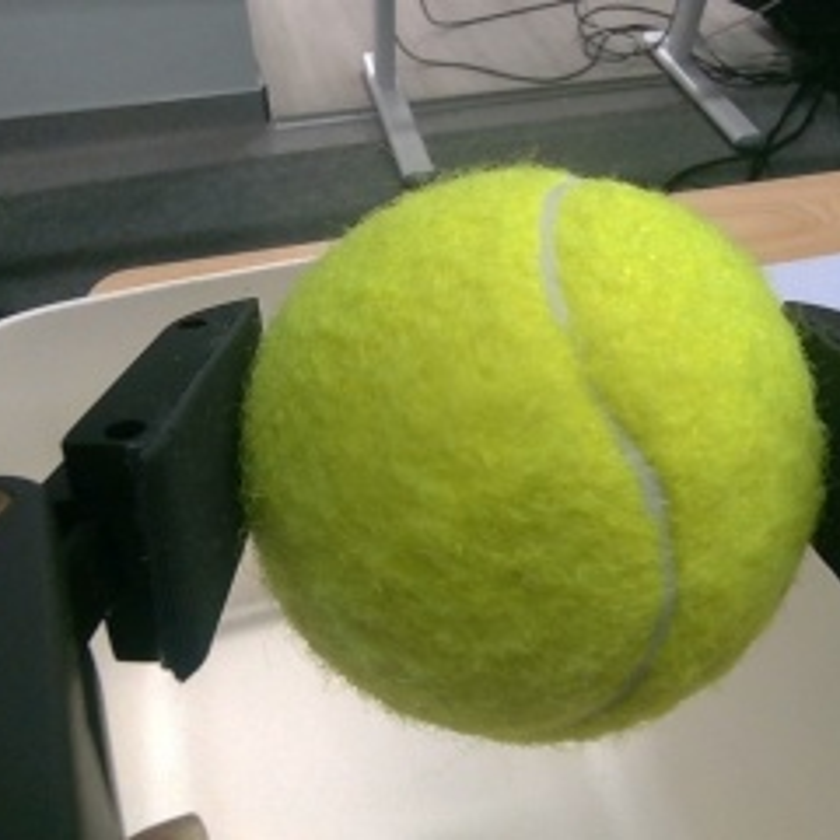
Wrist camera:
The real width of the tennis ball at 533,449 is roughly 70 millimeters.
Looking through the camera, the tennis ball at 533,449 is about 74 millimeters away.
